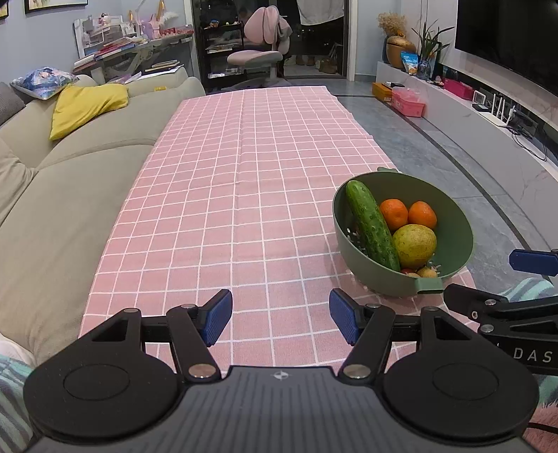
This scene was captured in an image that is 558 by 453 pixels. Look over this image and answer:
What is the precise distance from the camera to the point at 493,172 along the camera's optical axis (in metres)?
1.158

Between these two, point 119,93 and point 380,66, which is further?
point 380,66

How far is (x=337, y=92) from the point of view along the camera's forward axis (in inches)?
88.11

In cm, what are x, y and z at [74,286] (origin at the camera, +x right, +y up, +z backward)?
(-34.4, -9.9, -33.4)

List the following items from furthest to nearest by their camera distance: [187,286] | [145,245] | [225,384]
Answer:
1. [145,245]
2. [187,286]
3. [225,384]

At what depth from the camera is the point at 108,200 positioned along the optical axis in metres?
0.498

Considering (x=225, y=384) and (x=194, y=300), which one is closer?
(x=225, y=384)

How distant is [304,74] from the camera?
2893 mm

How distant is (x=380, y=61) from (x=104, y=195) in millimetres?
3013

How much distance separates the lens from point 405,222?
0.328 m

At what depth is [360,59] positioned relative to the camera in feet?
7.922

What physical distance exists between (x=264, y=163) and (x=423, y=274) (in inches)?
14.94

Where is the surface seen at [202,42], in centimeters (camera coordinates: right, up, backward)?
(-78.9, 189.4, -211.6)

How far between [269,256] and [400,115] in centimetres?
197.5

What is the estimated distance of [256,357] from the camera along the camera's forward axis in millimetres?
261

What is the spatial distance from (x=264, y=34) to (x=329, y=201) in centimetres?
214.4

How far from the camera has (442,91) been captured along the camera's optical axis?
1.485 meters

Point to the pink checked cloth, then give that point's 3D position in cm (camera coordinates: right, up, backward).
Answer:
(237, 193), at (-7.6, 5.9, -46.8)
